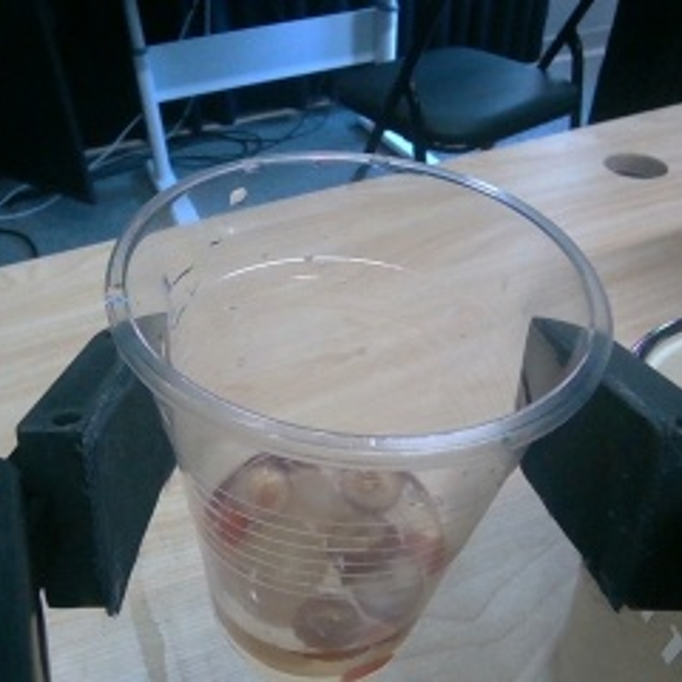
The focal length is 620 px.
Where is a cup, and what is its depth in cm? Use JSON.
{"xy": [333, 282], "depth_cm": 12.9}
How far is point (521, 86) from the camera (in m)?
1.149
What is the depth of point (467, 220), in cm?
10.9
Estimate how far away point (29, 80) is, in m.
1.470
